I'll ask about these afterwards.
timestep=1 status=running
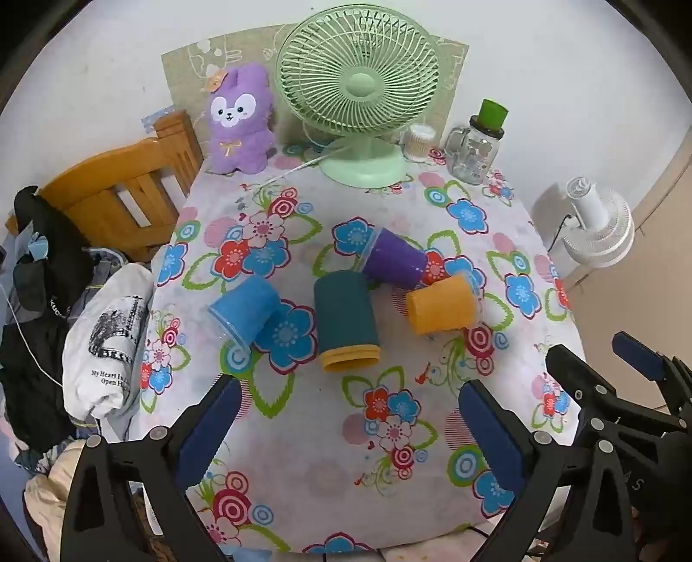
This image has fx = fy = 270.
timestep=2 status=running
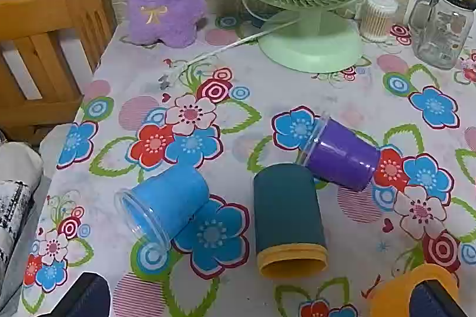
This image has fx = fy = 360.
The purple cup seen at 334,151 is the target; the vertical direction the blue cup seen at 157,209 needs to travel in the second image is up.
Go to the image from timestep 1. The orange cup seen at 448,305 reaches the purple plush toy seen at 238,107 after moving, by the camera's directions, 309 millimeters to the left, 347 millimeters up and 58 millimeters forward.
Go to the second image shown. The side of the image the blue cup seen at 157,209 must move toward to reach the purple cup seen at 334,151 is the right.
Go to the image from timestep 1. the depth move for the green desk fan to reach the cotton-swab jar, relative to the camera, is farther
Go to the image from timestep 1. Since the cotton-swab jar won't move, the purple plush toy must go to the right in the image to meet it.
